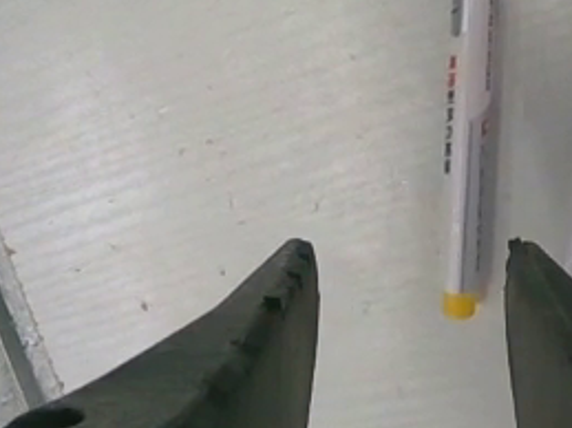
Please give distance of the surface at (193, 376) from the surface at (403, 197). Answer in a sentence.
In the real scene, the surface at (193, 376) and the surface at (403, 197) are separated by 142 millimetres, point to point.
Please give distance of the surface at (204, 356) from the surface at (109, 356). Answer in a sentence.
In the real scene, the surface at (204, 356) and the surface at (109, 356) are separated by 188 millimetres, point to point.
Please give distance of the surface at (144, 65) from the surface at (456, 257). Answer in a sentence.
In the real scene, the surface at (144, 65) and the surface at (456, 257) are separated by 101 millimetres, point to point.
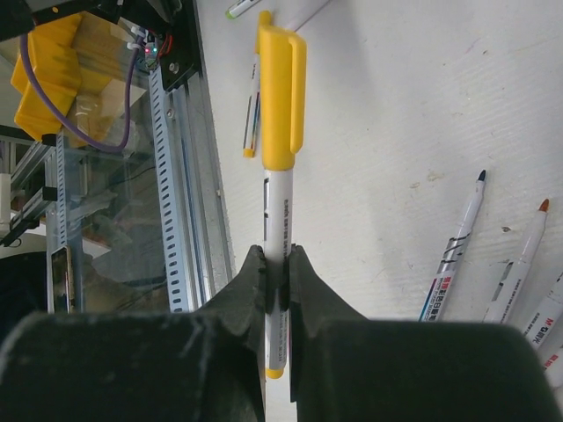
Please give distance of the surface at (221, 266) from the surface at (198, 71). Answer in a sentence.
In the real scene, the surface at (221, 266) and the surface at (198, 71) are separated by 235 millimetres, point to point.
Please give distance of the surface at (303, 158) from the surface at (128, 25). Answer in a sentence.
In the real scene, the surface at (303, 158) and the surface at (128, 25) are separated by 456 millimetres, point to point.
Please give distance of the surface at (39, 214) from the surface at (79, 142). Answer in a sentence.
In the real scene, the surface at (39, 214) and the surface at (79, 142) are separated by 222 millimetres, point to point.
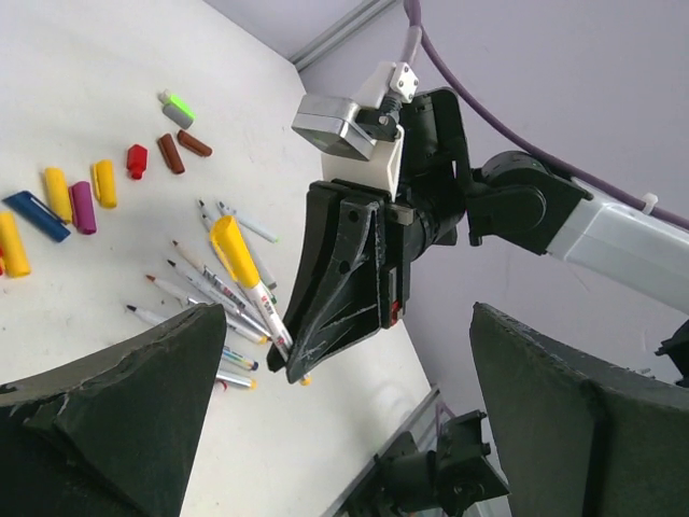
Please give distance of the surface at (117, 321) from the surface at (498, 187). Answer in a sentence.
In the real scene, the surface at (117, 321) and the surface at (498, 187) are separated by 296 millimetres, point to point.
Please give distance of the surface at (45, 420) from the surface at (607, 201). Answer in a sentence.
In the real scene, the surface at (45, 420) and the surface at (607, 201) are separated by 341 millimetres, point to point.
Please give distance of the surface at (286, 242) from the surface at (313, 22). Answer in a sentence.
In the real scene, the surface at (286, 242) and the surface at (313, 22) are separated by 506 millimetres, point to point.
